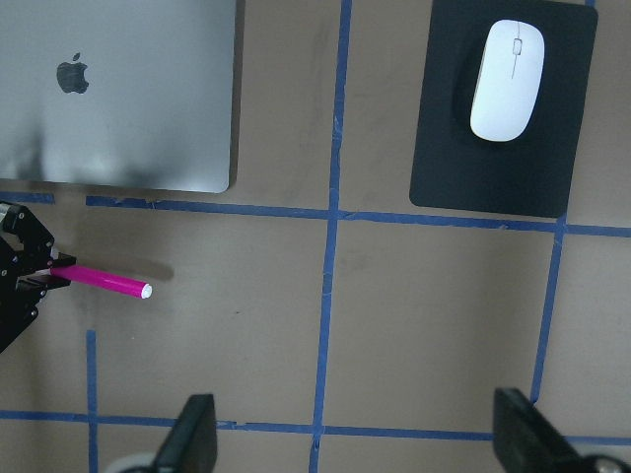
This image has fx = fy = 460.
Q: Say whether the arm needs to shift left or right to align with the mouse. Tell me briefly.
A: Right!
Q: how far forward must the claw go to be level with the mouse
Answer in centimetres. Tell me briefly.
A: 28.4 cm forward.
Q: In the tool frame, what's the up/down move from the current aim to the mouse? Answer in centimetres. Tell me briefly.
A: I'd say 19.2 cm up.
